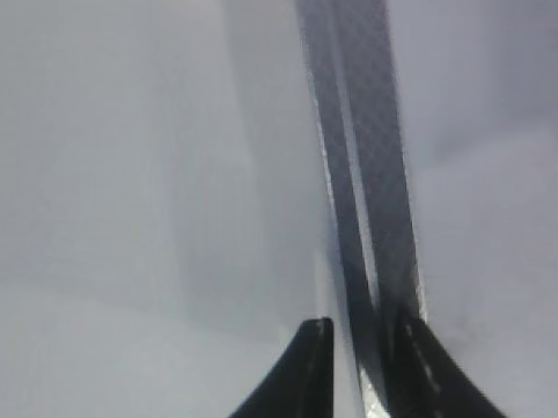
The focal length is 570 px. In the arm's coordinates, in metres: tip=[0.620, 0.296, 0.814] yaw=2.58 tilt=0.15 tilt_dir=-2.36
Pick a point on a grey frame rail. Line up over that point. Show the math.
Grey frame rail: pixel (369, 219)
Where the gripper would land: (364, 364)
Offset right in the image ≈ 0.000 m
Offset up in the image ≈ 0.033 m
Image right, in the arm's axes = (cos(yaw), sin(yaw)) = (cos(2.58), sin(2.58)) = (-0.846, 0.533)
Image up, in the arm's axes = (-sin(yaw), cos(yaw)) = (-0.533, -0.846)
Move = offset right × image right + offset up × image up = 0.000 × (-0.846, 0.533) + 0.033 × (-0.533, -0.846) = (-0.018, -0.028) m
New position = tip + move = (0.620, 0.296) + (-0.018, -0.028) = (0.602, 0.268) m
Distance to move = √((-0.018)² + (-0.028)²) = 0.033 m
Lined up before moving (within 0.02 m)? 0.033 ≥ 0.02, so no
